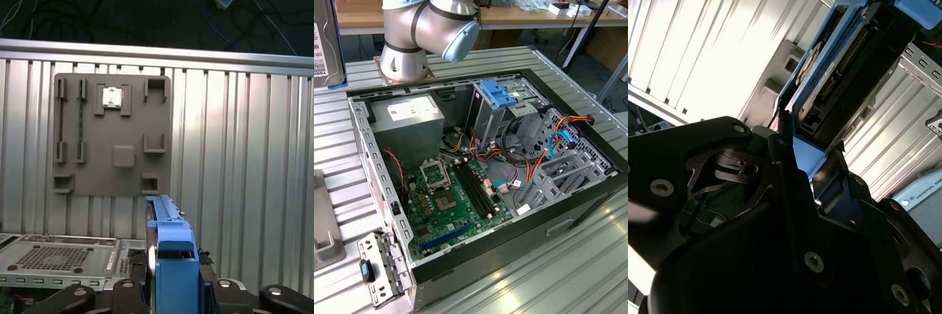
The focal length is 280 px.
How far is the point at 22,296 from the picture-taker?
479mm

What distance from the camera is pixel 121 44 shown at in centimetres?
130.9

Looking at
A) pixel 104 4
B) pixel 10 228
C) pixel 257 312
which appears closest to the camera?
pixel 257 312

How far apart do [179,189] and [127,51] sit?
26.6 cm

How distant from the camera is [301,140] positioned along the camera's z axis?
1.710 feet

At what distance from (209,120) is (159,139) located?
0.328ft

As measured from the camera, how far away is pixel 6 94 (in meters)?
0.498

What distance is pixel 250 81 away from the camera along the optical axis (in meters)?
0.519

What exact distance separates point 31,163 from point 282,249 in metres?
0.485

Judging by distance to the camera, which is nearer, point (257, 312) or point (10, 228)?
point (257, 312)

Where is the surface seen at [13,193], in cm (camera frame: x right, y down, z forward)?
(-25.8, 6.5, 49.7)

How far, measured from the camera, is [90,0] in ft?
4.274

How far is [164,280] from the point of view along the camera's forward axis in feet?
0.424

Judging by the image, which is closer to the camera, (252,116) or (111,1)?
(252,116)

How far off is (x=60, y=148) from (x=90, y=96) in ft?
0.343

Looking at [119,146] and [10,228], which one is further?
[10,228]

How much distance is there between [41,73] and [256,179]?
435 millimetres

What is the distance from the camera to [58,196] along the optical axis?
500mm

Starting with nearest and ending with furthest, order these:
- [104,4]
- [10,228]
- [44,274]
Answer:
1. [44,274]
2. [10,228]
3. [104,4]

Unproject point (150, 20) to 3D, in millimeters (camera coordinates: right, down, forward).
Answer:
(-30, -639, 1310)

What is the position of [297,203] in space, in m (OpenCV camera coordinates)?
(0.261, 0.087, 0.520)

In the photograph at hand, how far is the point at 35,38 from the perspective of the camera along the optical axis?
1.304 metres
